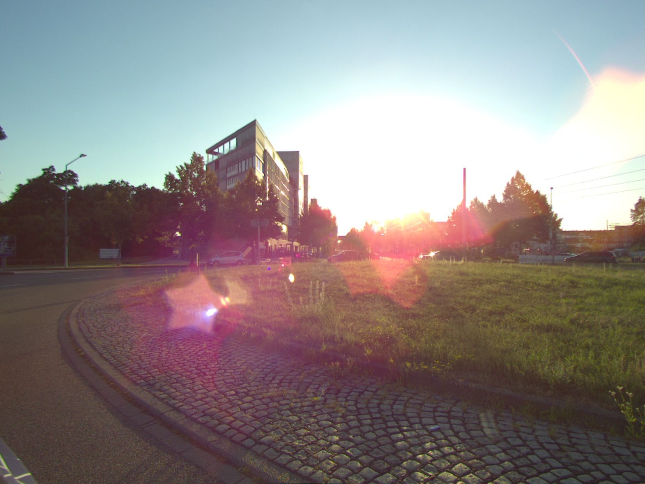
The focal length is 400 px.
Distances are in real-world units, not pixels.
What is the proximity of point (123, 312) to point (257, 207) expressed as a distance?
46215 millimetres

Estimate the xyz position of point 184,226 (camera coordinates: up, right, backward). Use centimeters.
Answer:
(173, -1549, -4472)

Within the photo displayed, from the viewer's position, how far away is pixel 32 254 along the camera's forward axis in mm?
48295

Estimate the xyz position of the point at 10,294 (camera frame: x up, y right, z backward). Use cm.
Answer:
(-180, -1096, -1377)

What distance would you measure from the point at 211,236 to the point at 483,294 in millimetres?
41870

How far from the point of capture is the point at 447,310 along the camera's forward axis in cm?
754

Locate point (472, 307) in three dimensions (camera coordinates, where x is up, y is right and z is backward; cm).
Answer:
(-122, 287, -784)

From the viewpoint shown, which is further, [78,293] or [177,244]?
[177,244]

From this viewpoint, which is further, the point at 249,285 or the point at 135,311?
the point at 249,285

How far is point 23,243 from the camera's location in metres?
49.8

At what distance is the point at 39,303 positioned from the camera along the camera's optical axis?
35.9ft

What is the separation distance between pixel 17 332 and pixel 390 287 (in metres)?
8.45

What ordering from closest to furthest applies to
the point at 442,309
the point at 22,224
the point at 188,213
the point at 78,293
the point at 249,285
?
the point at 442,309, the point at 249,285, the point at 78,293, the point at 188,213, the point at 22,224

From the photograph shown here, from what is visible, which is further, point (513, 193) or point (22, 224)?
point (513, 193)

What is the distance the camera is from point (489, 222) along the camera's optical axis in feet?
233

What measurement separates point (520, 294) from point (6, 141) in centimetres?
5123

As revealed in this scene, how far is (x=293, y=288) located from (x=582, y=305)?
23.1 ft

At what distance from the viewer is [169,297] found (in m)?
10.0

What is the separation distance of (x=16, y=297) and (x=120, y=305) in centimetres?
567

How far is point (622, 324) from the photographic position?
19.9 feet

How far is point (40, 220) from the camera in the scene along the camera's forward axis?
48715 mm

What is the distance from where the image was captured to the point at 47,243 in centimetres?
4945

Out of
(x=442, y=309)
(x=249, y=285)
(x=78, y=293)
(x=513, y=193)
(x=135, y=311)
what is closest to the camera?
(x=442, y=309)
